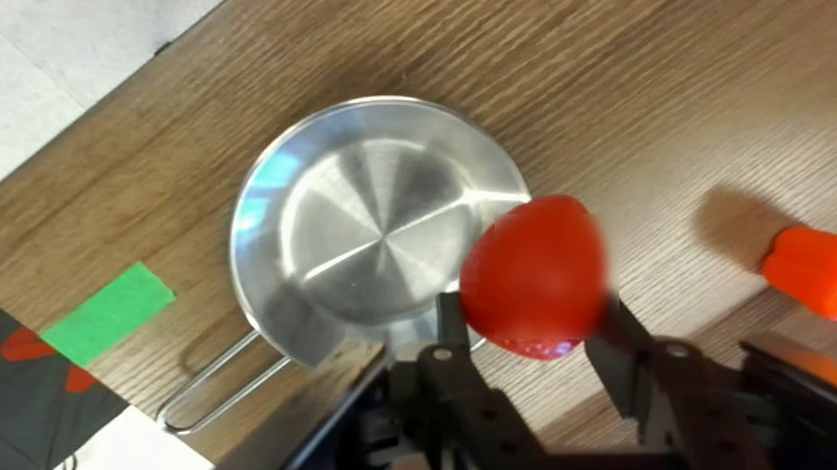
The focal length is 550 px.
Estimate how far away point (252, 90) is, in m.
0.23
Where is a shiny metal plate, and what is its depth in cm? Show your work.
Location: (378, 232)
Edge pixels: (276, 348), (443, 108)
Apparent size = sqrt((443 - 276)^2 + (348 - 108)^2) = 292 px
Physical size: about 13.3 cm
Distance = focal length * physical size / apparent size = 550 * 13.3 / 292 = 25.1 cm
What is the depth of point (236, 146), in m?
0.23
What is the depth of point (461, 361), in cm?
12.6
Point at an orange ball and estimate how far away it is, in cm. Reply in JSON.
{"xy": [535, 272], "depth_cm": 15.3}
